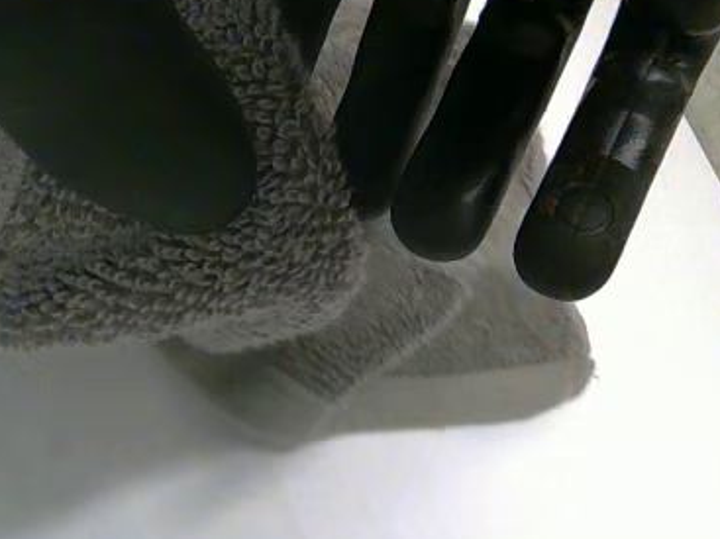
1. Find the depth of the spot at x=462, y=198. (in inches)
5.1 in
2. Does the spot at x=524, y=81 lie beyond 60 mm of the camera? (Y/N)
Y
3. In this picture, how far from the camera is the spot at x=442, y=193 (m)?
0.131 m
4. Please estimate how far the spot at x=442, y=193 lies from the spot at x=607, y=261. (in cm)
2.9 cm
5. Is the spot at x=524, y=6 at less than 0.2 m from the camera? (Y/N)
Y
